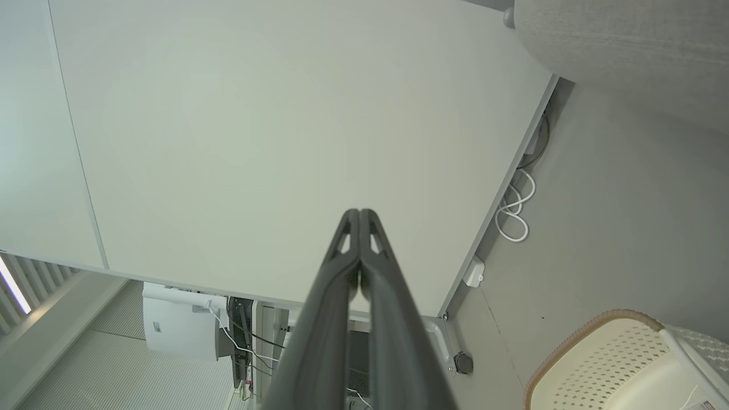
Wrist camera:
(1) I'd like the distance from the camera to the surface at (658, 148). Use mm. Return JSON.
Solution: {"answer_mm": 456}
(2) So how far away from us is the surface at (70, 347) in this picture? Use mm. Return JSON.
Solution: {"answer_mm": 2088}
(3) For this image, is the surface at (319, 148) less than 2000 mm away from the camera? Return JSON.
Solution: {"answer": true}
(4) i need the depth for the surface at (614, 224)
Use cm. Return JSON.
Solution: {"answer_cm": 51.7}
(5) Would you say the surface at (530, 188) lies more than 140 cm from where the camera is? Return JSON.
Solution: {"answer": false}
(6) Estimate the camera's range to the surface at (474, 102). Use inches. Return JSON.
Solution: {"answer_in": 26.2}
